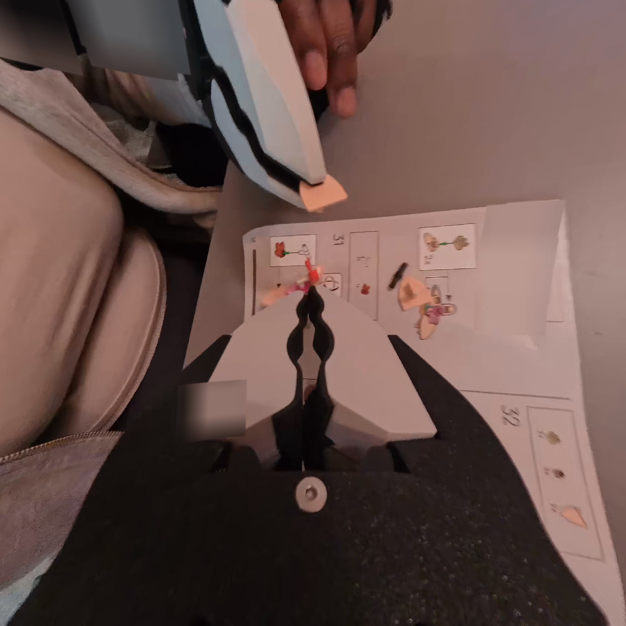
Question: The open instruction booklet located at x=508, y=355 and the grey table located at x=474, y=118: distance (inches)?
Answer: 5.4 inches

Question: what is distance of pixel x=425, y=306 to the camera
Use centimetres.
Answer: 14.4 centimetres

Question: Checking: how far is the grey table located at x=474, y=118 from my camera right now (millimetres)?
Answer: 155 millimetres

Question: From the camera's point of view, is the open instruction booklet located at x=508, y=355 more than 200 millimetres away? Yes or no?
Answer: No

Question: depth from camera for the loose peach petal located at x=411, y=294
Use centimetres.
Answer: 14.7 centimetres

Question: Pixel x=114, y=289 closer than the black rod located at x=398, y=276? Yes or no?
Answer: No

